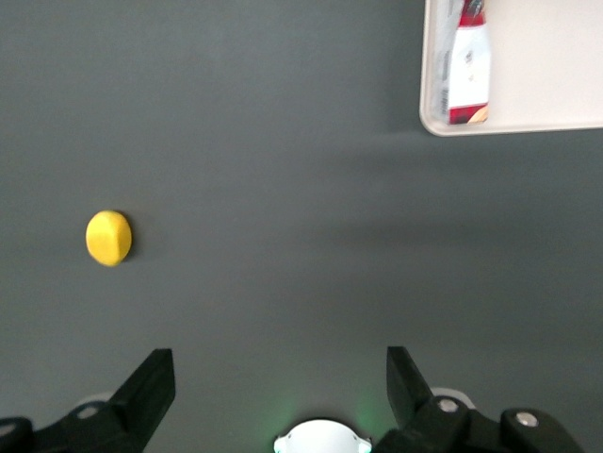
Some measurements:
distance from camera to the box @ (x=469, y=67) - 44.3 centimetres.
distance from the tray @ (x=557, y=56) to the box @ (x=469, y=67) - 11.4 centimetres.
depth margin point (x=531, y=307) over the tray @ (x=557, y=56) - 12.2 centimetres.
point (x=125, y=303) distance from viewpoint - 62.4 centimetres.
true distance point (x=10, y=192) to point (x=317, y=212) - 48.1 centimetres.
point (x=171, y=216) distance from lens - 56.6 centimetres.
